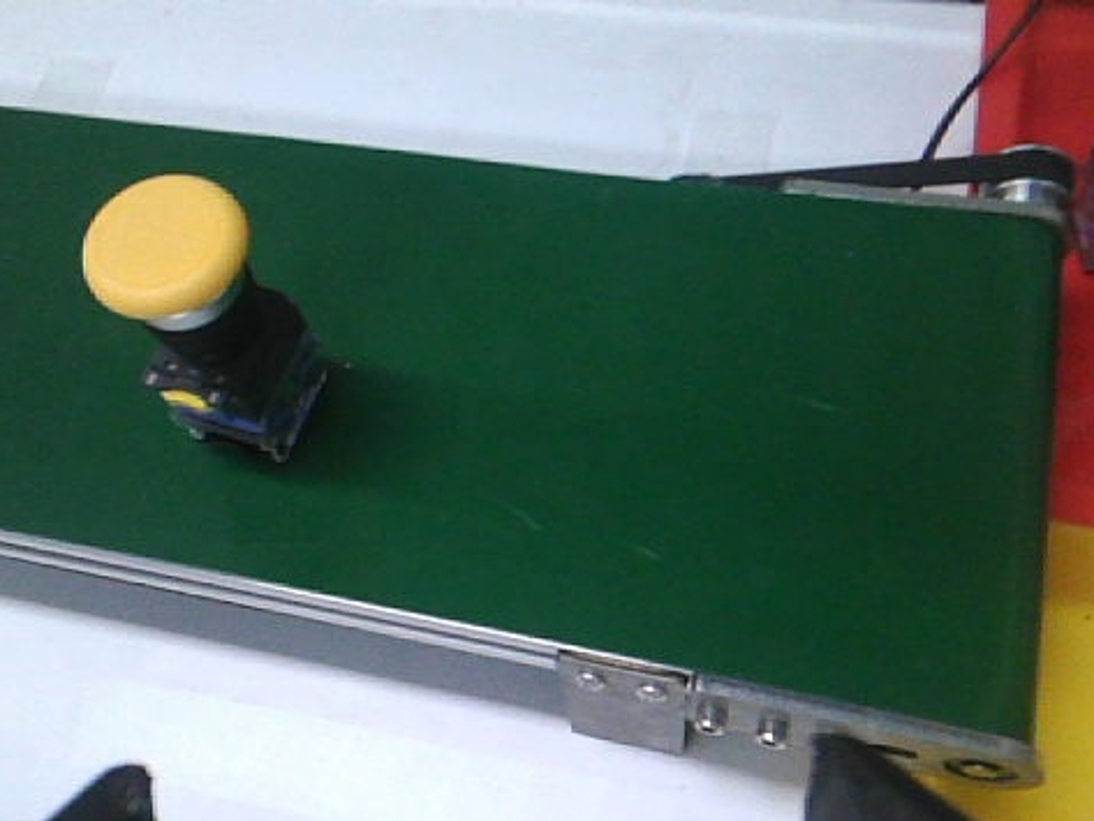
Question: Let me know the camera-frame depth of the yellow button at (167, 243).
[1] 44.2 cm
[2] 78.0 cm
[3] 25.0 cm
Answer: [3] 25.0 cm

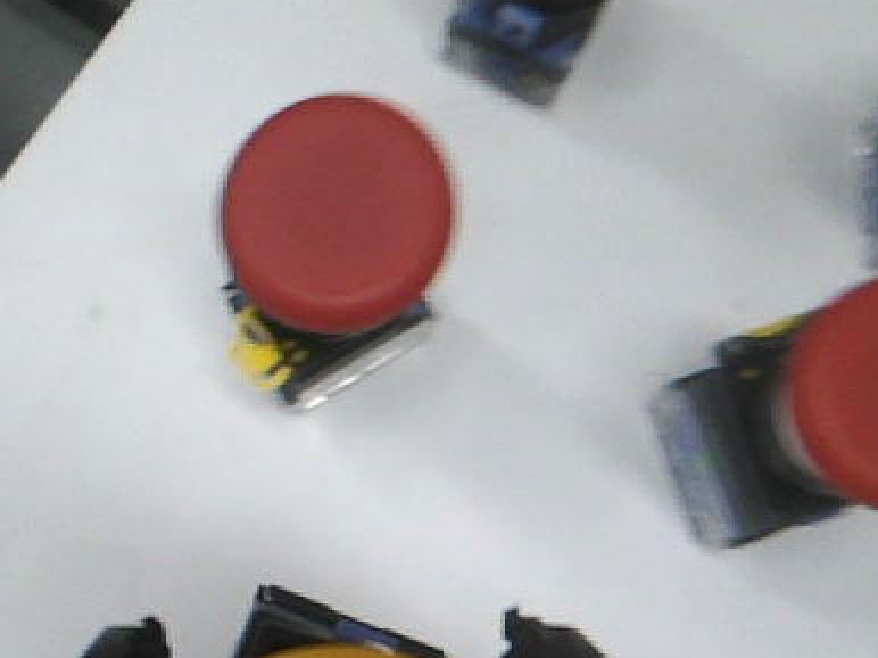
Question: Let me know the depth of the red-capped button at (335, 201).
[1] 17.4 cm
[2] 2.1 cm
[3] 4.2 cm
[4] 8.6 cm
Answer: [1] 17.4 cm

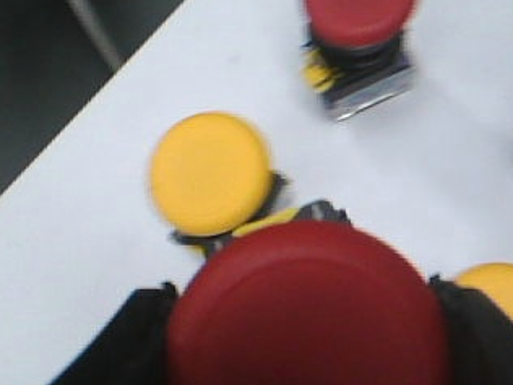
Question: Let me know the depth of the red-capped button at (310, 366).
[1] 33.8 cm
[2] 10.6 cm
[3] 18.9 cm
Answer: [2] 10.6 cm

